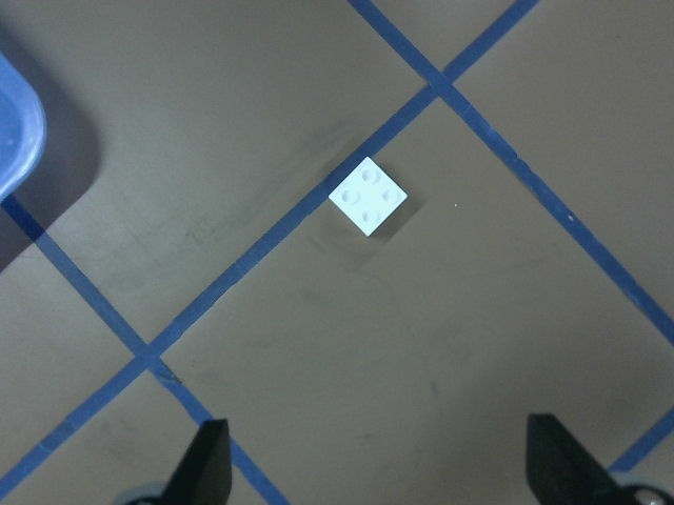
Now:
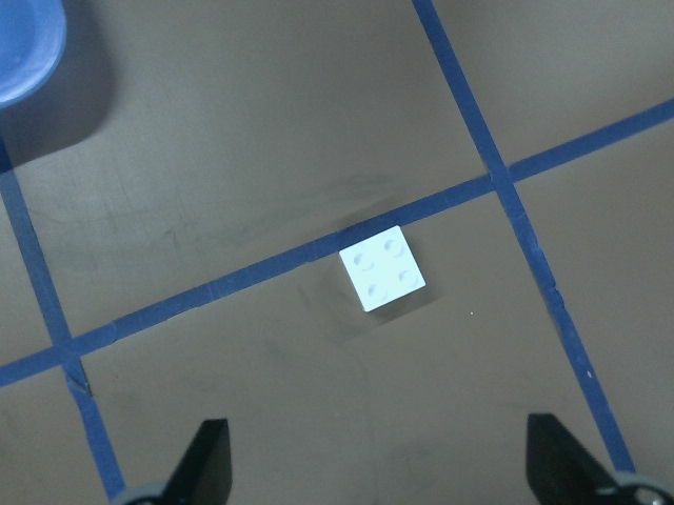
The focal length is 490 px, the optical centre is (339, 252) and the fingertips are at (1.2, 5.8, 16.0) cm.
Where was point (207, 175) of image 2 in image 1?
[200, 176]
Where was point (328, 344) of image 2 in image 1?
[348, 274]
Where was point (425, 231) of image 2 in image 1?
[393, 153]
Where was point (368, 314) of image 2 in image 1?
[371, 237]
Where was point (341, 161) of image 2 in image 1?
[303, 121]
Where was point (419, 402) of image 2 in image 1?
[438, 292]
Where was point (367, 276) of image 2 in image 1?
[357, 207]
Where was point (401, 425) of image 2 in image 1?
[431, 315]
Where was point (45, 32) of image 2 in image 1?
[26, 111]
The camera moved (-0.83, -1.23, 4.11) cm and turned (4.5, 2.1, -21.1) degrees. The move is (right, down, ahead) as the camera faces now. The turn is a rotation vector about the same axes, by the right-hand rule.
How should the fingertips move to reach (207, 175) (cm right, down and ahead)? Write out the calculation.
Same point in image 1: (200, 176)
Lens distortion: small
With the camera's turn undone = (200, 176) rotated by (-4.5, -2.1, 21.1) degrees = (212, 166)
Disparity in y = 166 - 175 = -9 px, too small to triangulate
Estimated depth ≈ 25.5 cm
Right of the camera = (x - centre x) × depth / focal length = (207 - 339) × 25.5 / 490 = -6.9 cm
Down from the camera = (y - centre y) × depth / focal length = (175 - 252) × 25.5 / 490 = -4.0 cm
From the fingertips = (right, down, depth) - fingertips = (-6.9, -4.0, 25.5) - (1.2, 5.8, 16.0) = (-8.1, -9.8, 9.5) cm
Between the fingers? no
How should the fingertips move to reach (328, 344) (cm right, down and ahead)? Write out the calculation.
Same point in image 1: (348, 274)
Lens distortion: small
With the camera's turn undone = (348, 274) rotated by (-4.5, -2.1, 21.1) degrees = (315, 310)
Disparity in y = 310 - 344 = -34 px
Pixels from centre = 310 - 252 = 58 px
Depth = (focal length × move down - pixels from centre × move ahead) / disparity = (490 × (-1.23) - 58 × 4.11) / (-34) = (-602.7 - 238.38) / (-34) = -841.08 / (-34) = 24.7 cm
Right of the camera = (x - centre x) × depth / focal length = (328 - 339) × 24.7 / 490 = -0.6 cm
Down from the camera = (y - centre y) × depth / focal length = (344 - 252) × 24.7 / 490 = 4.6 cm
From the fingertips = (right, down, depth) - fingertips = (-0.6, 4.6, 24.7) - (1.2, 5.8, 16.0) = (-1.8, -1.2, 8.7) cm
Between the fingers? no
